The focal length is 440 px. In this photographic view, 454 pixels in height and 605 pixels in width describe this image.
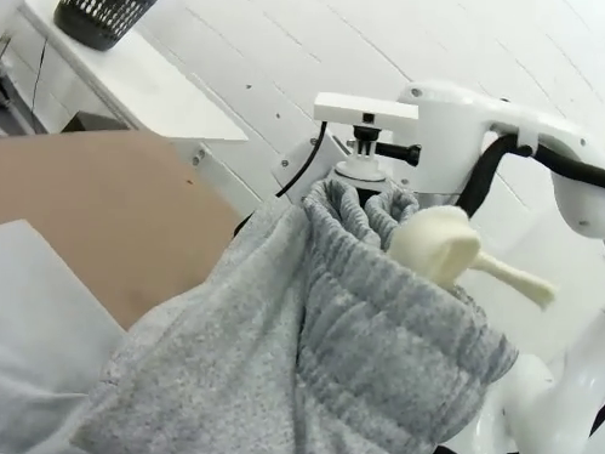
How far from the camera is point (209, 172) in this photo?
5.981 feet

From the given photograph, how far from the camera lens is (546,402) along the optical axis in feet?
1.839

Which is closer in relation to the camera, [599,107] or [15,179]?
[15,179]

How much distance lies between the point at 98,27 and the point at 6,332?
2.900 ft

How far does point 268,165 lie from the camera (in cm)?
176.7

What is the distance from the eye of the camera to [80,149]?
55.8cm

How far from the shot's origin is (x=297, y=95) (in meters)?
1.711

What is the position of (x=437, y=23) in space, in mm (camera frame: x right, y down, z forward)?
(556, -836, 1617)

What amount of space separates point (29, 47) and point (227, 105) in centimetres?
110.6

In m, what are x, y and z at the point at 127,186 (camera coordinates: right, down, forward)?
(-0.245, -0.060, 0.584)

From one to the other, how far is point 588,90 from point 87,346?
6.669 feet

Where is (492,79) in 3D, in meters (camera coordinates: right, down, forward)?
(0.790, -0.616, 1.637)

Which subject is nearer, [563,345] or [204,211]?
[204,211]

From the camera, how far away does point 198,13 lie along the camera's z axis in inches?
66.04

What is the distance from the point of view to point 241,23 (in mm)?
1674

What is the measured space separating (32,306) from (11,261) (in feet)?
0.165

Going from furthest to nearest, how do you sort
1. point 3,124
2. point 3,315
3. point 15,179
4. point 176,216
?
point 3,124 > point 176,216 > point 15,179 > point 3,315

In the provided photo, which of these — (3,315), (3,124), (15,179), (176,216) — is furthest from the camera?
(3,124)

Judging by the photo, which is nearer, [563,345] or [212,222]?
[212,222]

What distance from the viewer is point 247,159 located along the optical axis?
177.2 centimetres

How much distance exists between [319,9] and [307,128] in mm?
503

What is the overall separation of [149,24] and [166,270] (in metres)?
1.601

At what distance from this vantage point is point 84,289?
382 mm
